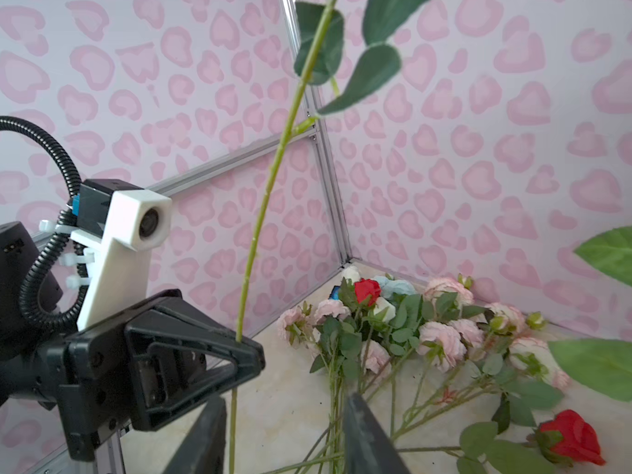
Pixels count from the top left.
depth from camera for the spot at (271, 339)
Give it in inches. 29.0
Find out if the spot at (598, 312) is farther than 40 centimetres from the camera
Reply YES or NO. YES.
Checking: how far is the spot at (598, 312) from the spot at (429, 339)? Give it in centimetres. 28.0
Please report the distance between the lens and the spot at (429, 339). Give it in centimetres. 55.9
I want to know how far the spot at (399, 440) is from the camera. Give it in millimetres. 487
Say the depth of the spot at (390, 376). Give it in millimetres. 575
